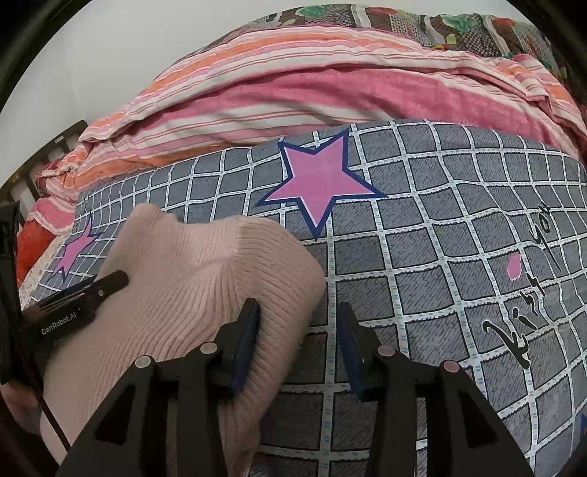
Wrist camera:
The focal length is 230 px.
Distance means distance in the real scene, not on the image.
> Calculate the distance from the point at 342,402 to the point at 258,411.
About 0.043 m
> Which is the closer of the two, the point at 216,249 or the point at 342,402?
The point at 342,402
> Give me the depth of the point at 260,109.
About 0.238 m
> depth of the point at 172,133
About 0.273 m
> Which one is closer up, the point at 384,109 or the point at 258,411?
The point at 258,411
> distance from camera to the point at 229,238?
About 0.162 m
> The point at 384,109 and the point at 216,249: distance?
About 0.224 m
